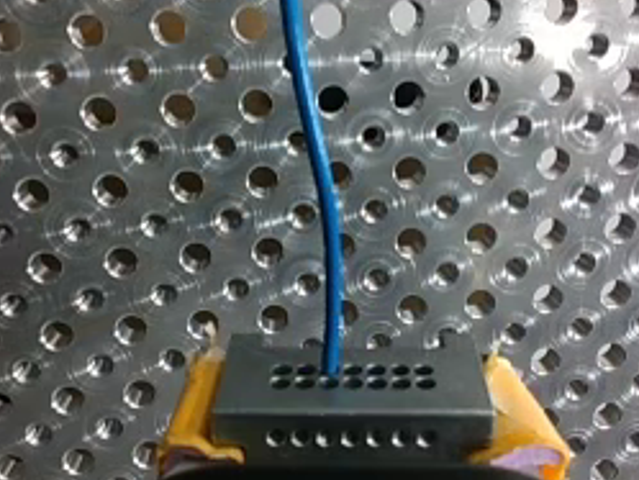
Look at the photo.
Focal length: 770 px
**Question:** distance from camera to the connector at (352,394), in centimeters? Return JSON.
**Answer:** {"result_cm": 11.4}

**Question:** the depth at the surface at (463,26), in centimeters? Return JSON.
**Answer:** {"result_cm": 20.1}

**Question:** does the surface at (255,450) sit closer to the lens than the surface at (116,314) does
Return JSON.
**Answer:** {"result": true}

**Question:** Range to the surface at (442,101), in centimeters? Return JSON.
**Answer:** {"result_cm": 20.6}

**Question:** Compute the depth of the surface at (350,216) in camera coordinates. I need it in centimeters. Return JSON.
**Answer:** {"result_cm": 21.3}

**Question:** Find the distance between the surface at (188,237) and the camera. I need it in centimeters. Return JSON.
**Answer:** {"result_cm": 21.2}

